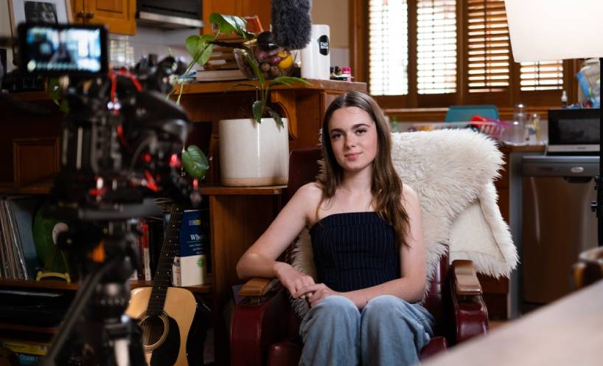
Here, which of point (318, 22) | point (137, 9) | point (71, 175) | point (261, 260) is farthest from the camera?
point (318, 22)

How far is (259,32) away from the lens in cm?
263

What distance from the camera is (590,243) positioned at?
408 cm

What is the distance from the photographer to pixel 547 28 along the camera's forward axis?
211 centimetres

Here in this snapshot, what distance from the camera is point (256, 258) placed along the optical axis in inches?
87.6

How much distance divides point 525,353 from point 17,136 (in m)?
2.97

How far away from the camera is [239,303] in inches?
81.3

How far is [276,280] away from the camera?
7.28 ft

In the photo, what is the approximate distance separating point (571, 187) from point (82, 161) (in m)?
3.46

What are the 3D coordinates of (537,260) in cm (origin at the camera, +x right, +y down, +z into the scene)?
(124, 41, 420)

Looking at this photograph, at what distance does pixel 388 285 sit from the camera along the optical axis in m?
2.11

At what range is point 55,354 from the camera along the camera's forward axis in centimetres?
94

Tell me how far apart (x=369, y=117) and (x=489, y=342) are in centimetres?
165

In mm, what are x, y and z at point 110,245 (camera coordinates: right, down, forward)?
(-256, 83, 1070)

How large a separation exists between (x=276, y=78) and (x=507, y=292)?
2202 mm

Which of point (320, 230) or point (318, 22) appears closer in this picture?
point (320, 230)

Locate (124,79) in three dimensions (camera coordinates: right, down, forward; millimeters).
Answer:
(-252, -148, 1141)

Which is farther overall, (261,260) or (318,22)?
(318,22)

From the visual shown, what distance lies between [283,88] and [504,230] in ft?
2.71

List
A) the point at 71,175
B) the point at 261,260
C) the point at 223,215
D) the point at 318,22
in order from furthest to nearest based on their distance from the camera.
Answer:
1. the point at 318,22
2. the point at 223,215
3. the point at 261,260
4. the point at 71,175

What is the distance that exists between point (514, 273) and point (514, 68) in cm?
151

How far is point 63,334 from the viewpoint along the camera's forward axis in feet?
3.14
